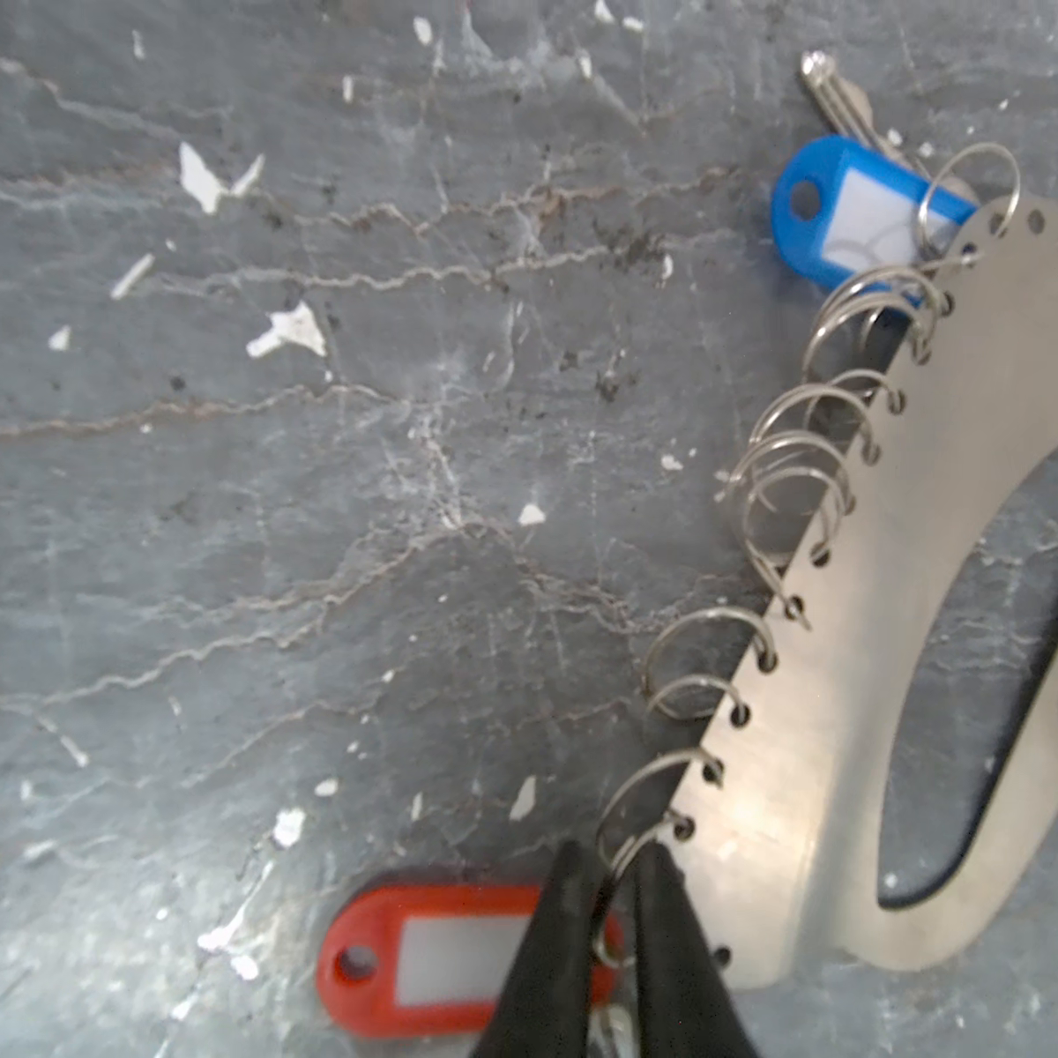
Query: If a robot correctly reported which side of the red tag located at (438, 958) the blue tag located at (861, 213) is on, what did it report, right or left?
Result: right
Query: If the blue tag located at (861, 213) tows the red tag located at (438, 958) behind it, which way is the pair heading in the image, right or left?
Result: right
